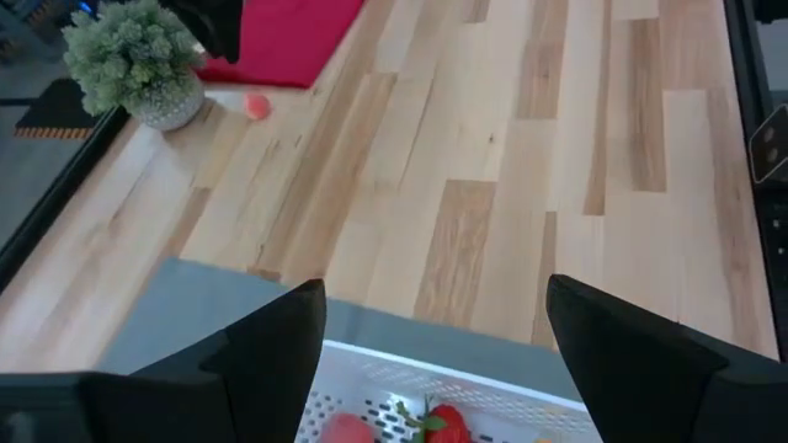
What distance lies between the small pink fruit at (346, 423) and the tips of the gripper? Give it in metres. approximately 0.201 m
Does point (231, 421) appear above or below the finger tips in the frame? below
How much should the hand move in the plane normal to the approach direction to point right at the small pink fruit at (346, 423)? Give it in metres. left: 0.045 m / down: 0.162 m
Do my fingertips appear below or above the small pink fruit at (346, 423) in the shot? above
